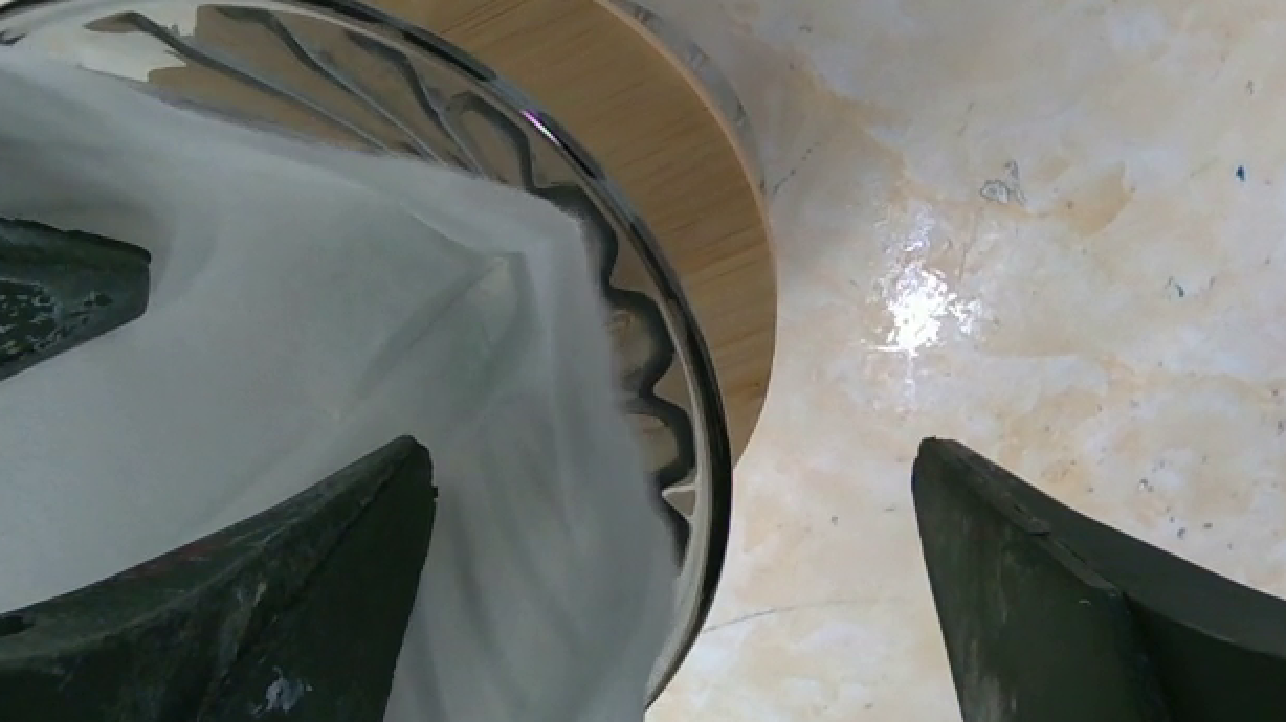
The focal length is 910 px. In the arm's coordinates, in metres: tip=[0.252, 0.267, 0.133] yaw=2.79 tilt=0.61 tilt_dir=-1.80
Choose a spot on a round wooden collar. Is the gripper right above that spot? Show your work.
Round wooden collar: at (543, 30)
Spot straight below the gripper: (719, 292)
Gap right in the picture: about -0.022 m
Gap up in the picture: about 0.066 m
Picture right, in the arm's axes = (cos(yaw), sin(yaw)) = (cos(2.79), sin(2.79)) = (-0.939, 0.344)
Picture up, in the arm's axes = (-sin(yaw), cos(yaw)) = (-0.344, -0.939)
Move = gap right * picture right + gap up * picture up = -0.022 * (-0.939, 0.344) + 0.066 * (-0.344, -0.939) = (-0.002, -0.070) m
Target = tip + move = (0.252, 0.267) + (-0.002, -0.070) = (0.250, 0.197) m
Length of the move = sqrt((-0.002)^2 + (-0.070)^2) = 0.070 m
Lined up (within 0.02 m)? 0.070 >= 0.02, so no
